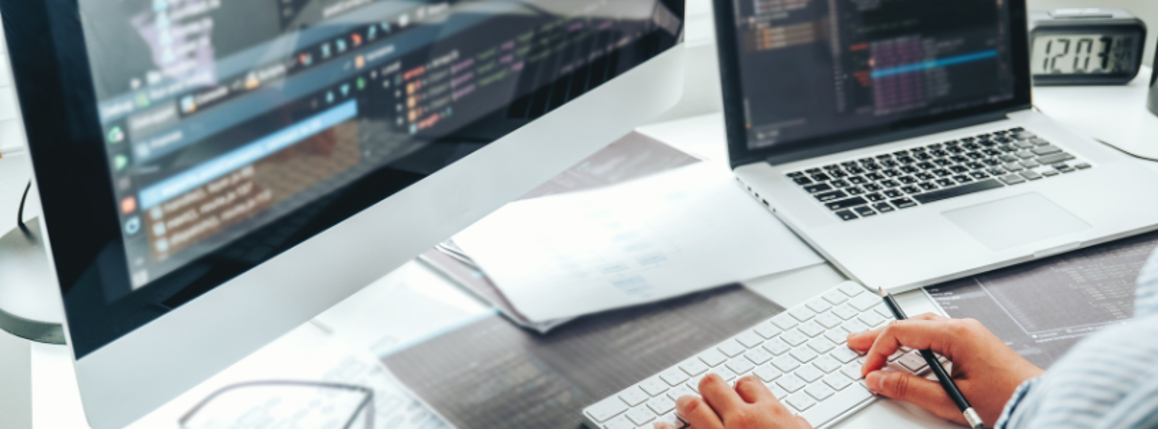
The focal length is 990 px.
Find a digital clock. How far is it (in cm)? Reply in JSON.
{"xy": [1085, 46], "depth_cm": 107.7}
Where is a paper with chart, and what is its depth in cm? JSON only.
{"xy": [632, 243], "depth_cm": 79.4}
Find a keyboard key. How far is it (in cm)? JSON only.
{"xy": [957, 191], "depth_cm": 83.6}
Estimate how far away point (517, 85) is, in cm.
65.3
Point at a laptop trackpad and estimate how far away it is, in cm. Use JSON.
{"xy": [1015, 221], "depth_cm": 79.5}
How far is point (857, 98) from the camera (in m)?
0.897
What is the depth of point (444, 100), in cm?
60.0
